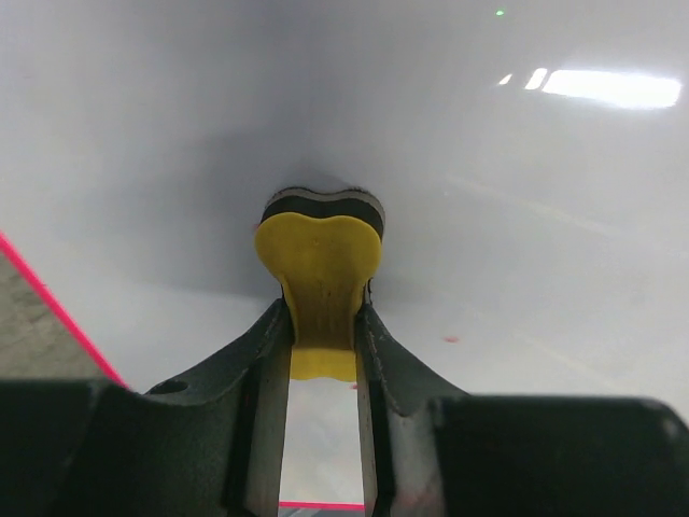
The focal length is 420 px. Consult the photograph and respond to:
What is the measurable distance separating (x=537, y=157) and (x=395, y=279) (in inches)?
2.50

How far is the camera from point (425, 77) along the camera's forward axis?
11.1 centimetres

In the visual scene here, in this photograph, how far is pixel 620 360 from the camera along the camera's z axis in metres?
0.192

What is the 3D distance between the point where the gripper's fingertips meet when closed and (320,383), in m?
0.072

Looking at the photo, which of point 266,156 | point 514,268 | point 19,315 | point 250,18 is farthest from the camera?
point 19,315

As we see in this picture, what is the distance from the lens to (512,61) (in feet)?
0.351

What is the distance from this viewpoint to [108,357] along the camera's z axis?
0.664ft

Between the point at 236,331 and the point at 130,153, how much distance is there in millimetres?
85

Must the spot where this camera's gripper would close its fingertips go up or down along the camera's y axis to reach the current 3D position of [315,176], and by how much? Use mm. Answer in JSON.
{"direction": "up", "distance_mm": 45}

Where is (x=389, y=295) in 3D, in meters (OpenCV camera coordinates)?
(0.018, 0.013, 0.164)

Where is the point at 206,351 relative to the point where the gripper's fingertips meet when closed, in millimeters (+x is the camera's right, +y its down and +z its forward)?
(-57, 24, 45)

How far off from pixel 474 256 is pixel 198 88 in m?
0.104

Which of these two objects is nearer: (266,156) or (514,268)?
(266,156)

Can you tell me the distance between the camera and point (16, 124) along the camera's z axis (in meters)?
0.127

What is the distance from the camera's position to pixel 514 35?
4.05 inches

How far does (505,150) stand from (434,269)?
50 mm

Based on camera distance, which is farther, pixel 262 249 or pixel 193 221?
pixel 193 221

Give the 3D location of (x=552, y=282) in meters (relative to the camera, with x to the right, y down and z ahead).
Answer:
(0.077, 0.008, 0.155)

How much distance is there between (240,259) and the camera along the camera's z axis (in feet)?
0.518

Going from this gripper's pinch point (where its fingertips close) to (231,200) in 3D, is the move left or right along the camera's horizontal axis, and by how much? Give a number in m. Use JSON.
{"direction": "left", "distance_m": 0.031}

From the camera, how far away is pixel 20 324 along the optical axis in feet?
0.645

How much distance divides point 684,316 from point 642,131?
0.095 metres

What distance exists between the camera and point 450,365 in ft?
0.621

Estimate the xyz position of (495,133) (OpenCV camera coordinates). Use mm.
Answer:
(44, -37, 119)

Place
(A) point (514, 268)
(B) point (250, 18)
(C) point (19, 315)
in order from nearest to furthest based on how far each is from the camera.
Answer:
1. (B) point (250, 18)
2. (A) point (514, 268)
3. (C) point (19, 315)

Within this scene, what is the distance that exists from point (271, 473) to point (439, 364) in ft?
0.359

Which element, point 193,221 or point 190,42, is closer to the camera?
point 190,42
